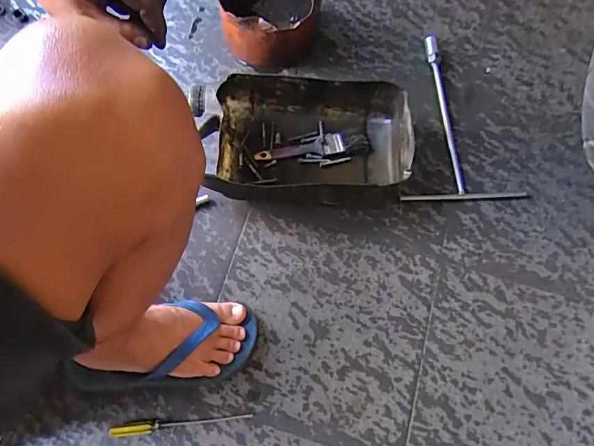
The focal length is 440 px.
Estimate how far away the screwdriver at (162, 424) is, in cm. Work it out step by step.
Edges: (107, 432), (254, 414)
True size across the line of sight ≈ 19.8 cm
Size in pixels = √((254 - 107)² + (432 - 414)²) = 148 px
Distance = focal length · true size / size in pixels = 440 · 19.8 / 148 = 58.9 cm
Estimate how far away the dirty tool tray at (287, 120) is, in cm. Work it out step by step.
Edges: (200, 132), (415, 141)
True size across the line of sight ≈ 33.7 cm
Size in pixels = √((415 - 200)² + (141 - 132)²) = 215 px
Distance = focal length · true size / size in pixels = 440 · 33.7 / 215 = 69.0 cm
